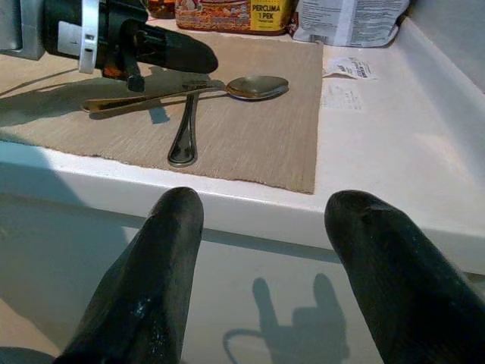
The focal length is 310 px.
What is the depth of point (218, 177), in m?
0.211
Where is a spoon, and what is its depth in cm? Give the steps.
Pixel: (251, 87)
Edges: (83, 102), (288, 84)
Span in the image = √((288 - 83)² + (102 - 84)²) = 206 px
Real span ≈ 19.8 cm
Distance from the camera = focal length · real span / span in the image = 310 · 19.8 / 206 = 29.8 cm
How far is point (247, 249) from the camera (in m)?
0.240
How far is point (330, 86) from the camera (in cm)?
33.4
